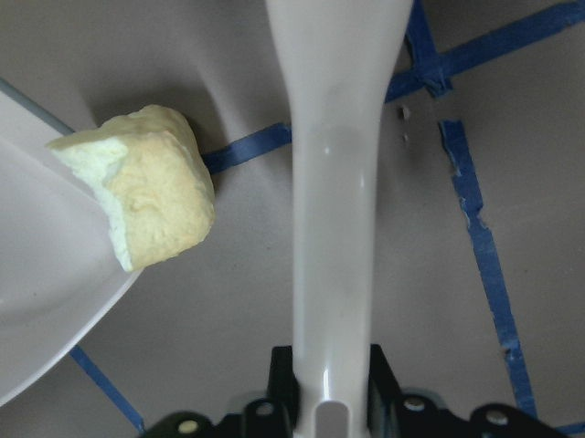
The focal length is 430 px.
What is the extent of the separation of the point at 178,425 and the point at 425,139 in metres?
0.143

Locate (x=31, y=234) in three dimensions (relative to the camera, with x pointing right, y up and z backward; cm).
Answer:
(-13.7, -0.8, -22.0)

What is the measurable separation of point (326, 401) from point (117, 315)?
163mm

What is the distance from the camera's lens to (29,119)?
19.0 cm

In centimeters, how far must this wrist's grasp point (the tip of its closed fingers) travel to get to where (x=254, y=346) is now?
9.5

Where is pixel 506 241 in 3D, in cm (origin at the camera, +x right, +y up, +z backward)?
(10.1, -1.1, -20.2)

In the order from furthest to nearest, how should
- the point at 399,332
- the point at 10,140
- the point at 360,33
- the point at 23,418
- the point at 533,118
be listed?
the point at 23,418
the point at 399,332
the point at 10,140
the point at 533,118
the point at 360,33

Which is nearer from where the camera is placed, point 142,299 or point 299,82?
point 299,82

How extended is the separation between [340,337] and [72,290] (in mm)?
170

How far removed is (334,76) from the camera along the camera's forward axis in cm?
10.5

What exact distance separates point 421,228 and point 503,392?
0.125 m

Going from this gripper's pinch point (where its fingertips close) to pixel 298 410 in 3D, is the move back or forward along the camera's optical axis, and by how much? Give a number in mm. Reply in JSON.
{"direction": "back", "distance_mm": 32}

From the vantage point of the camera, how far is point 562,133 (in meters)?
0.176

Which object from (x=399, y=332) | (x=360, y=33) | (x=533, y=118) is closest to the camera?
(x=360, y=33)

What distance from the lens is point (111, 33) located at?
0.557 ft

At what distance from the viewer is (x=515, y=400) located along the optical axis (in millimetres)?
252

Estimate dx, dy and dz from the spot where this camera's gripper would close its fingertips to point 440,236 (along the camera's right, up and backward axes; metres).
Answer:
(0.058, 0.049, -0.043)

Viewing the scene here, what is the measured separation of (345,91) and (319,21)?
0.057ft

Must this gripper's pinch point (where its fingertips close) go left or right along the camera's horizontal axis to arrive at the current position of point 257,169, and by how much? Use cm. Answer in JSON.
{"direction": "left", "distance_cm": 2.9}

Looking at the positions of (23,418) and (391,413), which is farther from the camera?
(23,418)

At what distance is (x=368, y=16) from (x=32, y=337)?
21.7 centimetres

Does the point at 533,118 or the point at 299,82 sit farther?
the point at 533,118

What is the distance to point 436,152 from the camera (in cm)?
18.4

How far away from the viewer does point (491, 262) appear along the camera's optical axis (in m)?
0.208

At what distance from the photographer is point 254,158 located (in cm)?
19.1

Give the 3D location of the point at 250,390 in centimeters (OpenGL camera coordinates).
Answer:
(-2.7, -10.7, -26.5)

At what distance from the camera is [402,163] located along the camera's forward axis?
18.8 centimetres
